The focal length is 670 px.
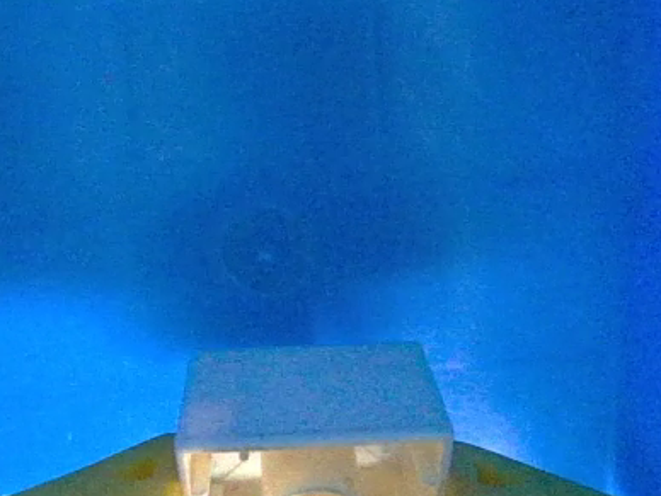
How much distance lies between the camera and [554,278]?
0.118m

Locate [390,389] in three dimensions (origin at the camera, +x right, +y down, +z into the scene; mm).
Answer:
(8, 18, 85)

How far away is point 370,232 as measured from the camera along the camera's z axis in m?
0.115

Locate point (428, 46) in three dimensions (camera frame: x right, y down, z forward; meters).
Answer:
(0.016, -0.032, 0.107)

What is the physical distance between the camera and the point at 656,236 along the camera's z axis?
110 millimetres

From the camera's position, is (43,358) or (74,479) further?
(43,358)

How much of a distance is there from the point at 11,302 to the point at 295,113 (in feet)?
0.198

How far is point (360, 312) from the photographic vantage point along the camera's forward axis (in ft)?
0.390

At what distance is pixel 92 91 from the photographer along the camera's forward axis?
0.347ft

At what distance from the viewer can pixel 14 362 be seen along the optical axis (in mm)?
118

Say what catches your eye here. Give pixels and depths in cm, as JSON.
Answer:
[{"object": "cream-white brick", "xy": [310, 415], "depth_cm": 8.0}]

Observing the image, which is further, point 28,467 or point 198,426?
point 28,467

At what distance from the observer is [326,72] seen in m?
0.107

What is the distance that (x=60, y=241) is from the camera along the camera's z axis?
0.369 feet

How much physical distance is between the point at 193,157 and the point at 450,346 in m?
0.057

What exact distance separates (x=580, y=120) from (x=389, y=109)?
32 mm

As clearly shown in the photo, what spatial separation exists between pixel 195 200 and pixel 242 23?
0.030m
